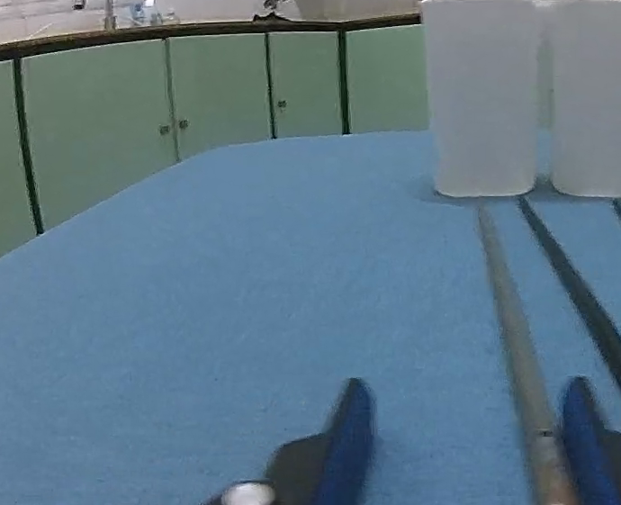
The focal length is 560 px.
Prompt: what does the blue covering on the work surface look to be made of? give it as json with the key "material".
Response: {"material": "fabric"}

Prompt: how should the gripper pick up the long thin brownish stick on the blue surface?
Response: close the fingers gently across its narrow width, then lift it slowly so it doesn't roll or twist.

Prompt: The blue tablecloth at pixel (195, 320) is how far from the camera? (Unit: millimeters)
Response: 200

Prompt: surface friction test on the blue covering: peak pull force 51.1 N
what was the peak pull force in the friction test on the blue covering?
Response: 51.1 N

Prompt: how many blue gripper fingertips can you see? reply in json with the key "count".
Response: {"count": 2}

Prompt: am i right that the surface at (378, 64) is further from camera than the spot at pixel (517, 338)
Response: Yes

